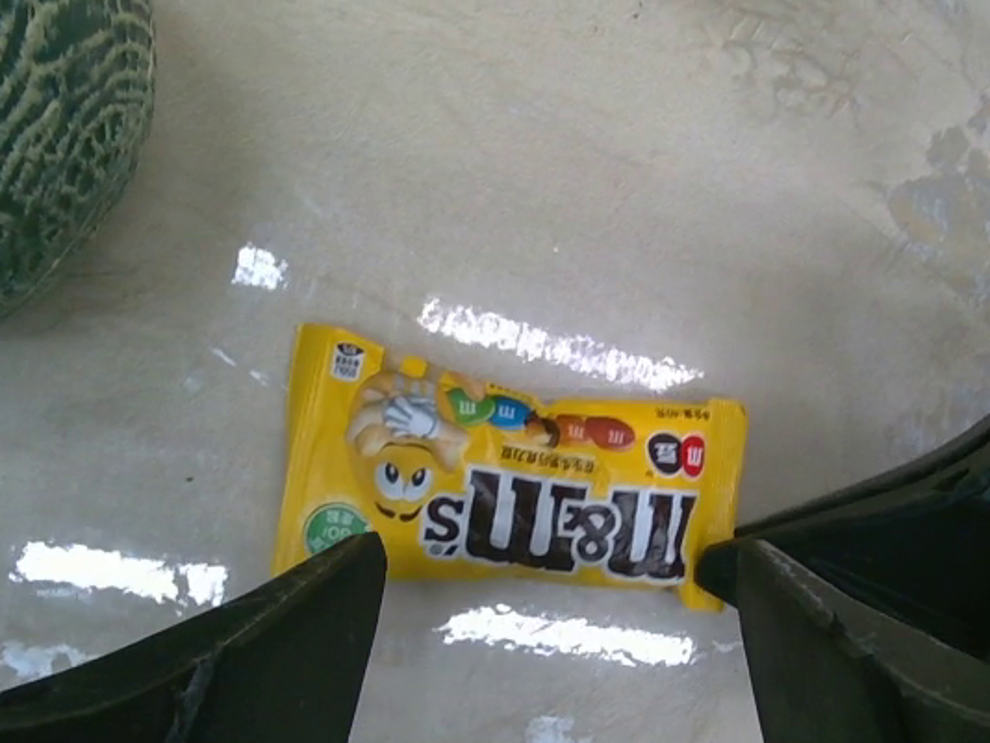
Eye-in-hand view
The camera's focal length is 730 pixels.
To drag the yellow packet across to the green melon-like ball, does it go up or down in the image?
Up

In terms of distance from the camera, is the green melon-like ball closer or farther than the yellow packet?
Closer

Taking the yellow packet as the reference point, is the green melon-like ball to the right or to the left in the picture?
Left

